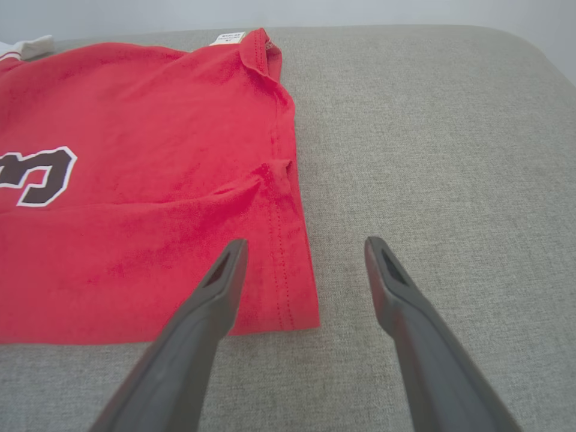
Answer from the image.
Question: Give me the depth of pixel (563, 29). Measure in centimeters.
Answer: 45.4

Question: Distance of pixel (209, 330) from the lens? Measure in centimeters.
Answer: 7.7

Question: Tell me if pixel (531, 325) is farther away than pixel (421, 389). Answer yes or no.
Answer: yes

Question: Give me the depth of pixel (344, 239). Measure in centimeters.
Answer: 16.5

